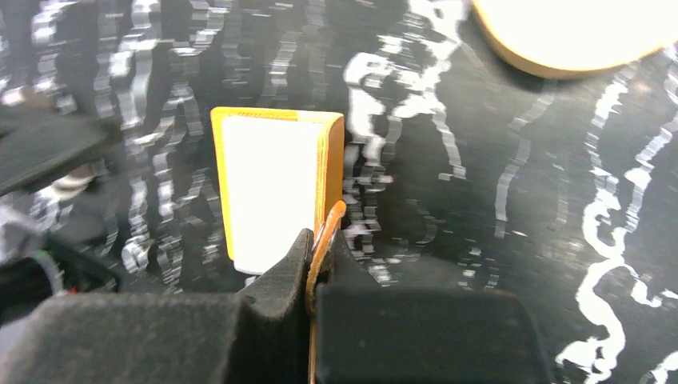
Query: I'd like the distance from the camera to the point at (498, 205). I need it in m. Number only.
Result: 0.190
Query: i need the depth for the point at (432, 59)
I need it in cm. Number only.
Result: 19.1
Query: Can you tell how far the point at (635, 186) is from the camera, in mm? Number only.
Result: 164
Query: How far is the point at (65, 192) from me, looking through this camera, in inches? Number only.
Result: 12.5
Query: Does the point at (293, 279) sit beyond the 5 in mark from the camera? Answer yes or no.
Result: No.
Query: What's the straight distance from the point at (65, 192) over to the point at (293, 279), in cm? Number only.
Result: 33.6
